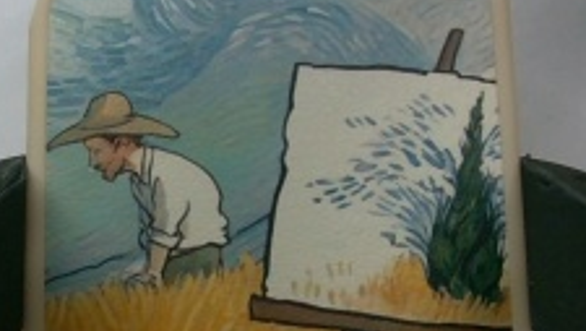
Tell me how far into the scene the spot at 566,87 sits, measured from the camera. 23.0cm
Which object lies further away from the lens, the spot at 457,53 or the spot at 527,27? The spot at 527,27
How far is the spot at 582,19 away from the spot at 566,87? 3.9cm
I'm wondering how far the spot at 496,56 is from the spot at 457,53. 0.6cm
I want to know how far the spot at 209,256 is from the camera. 7.7cm
